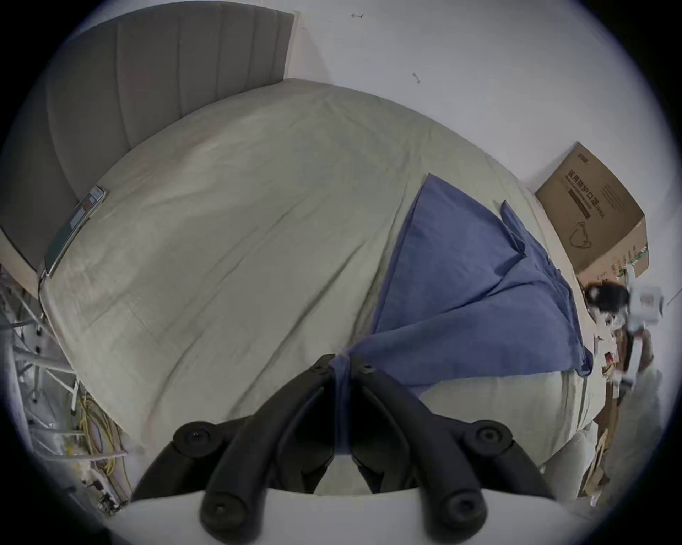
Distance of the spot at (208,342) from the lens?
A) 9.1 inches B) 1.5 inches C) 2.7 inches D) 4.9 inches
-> D)
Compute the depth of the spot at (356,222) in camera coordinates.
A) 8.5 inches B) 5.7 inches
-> A)
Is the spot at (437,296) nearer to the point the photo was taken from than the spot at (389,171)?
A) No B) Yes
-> B)
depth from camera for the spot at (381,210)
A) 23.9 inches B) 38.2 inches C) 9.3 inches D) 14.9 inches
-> C)
